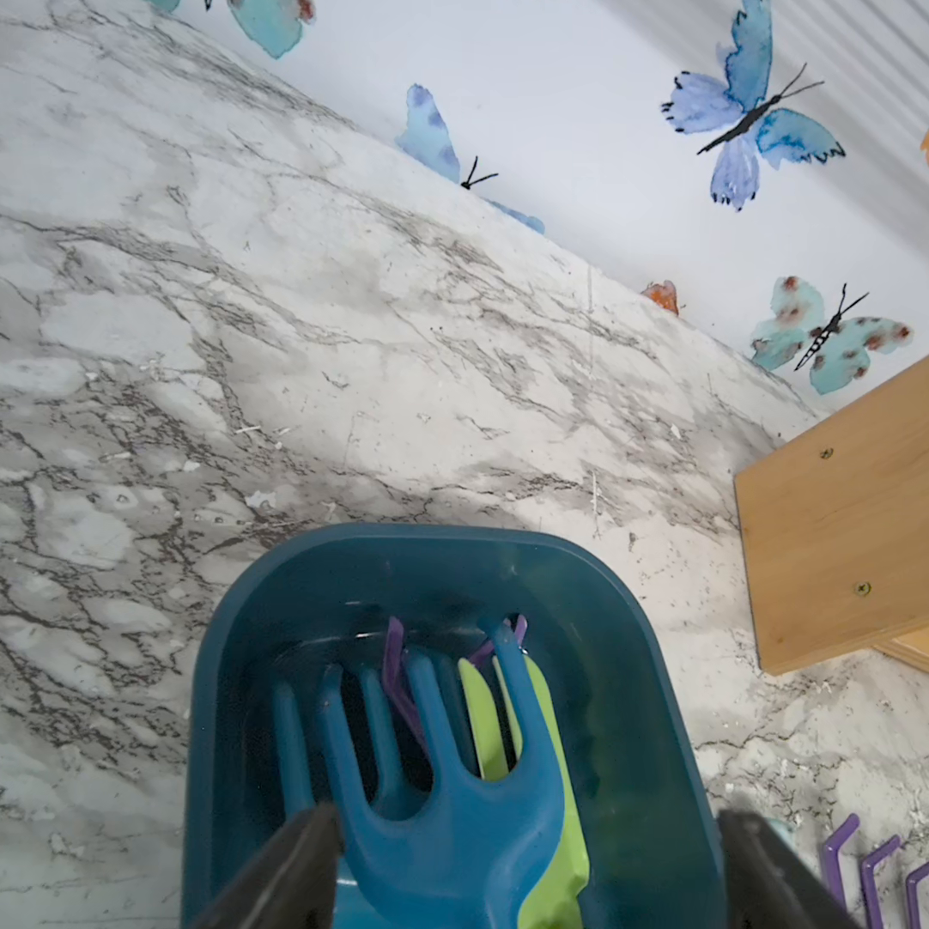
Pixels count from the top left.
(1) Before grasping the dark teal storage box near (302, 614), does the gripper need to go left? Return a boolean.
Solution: True
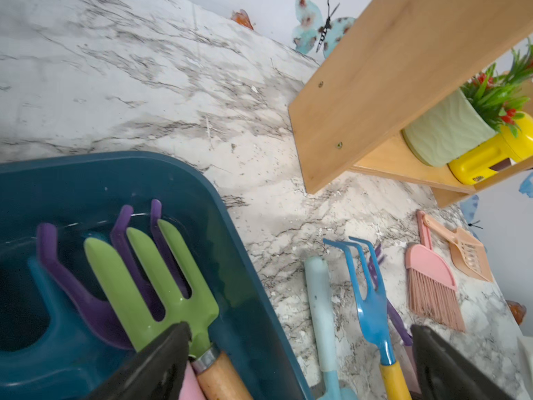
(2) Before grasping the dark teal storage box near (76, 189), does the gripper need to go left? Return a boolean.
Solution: True
